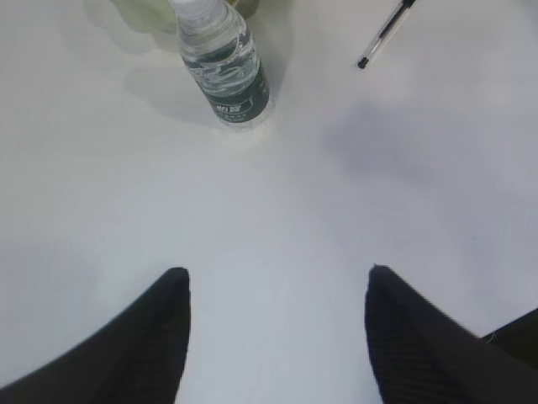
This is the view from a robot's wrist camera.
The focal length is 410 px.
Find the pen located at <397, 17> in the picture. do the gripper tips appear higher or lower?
lower
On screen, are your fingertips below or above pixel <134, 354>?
above
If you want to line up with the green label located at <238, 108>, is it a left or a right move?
left
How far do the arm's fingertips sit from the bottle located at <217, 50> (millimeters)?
224 millimeters
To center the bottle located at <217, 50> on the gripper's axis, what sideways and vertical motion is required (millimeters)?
left: 41 millimeters; up: 59 millimeters
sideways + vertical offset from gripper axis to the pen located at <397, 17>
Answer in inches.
right: 5.0 inches; up: 3.3 inches
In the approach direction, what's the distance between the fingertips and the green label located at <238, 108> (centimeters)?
27.0 centimeters
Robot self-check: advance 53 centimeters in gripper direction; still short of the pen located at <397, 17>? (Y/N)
N
